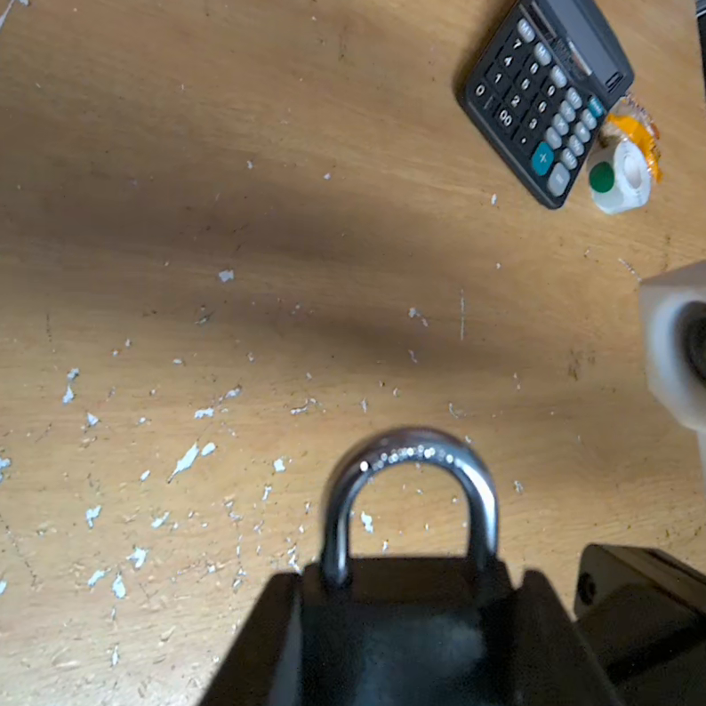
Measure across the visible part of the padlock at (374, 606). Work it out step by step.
Real size: about 2.8 cm
Endpoints: (300, 608), (509, 604)
Apparent size = sqrt((509 - 300)^2 + (608 - 604)^2) = 209 px
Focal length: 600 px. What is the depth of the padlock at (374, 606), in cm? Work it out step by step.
Distance = focal length * real size / apparent size = 600 * 2.8 / 209 = 8.0 cm
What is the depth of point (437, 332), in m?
0.375
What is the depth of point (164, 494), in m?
0.262
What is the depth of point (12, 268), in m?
0.240
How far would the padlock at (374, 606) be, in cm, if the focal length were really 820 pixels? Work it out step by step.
Distance = focal length * real size / apparent size = 820 * 2.8 / 209 = 11.0 cm
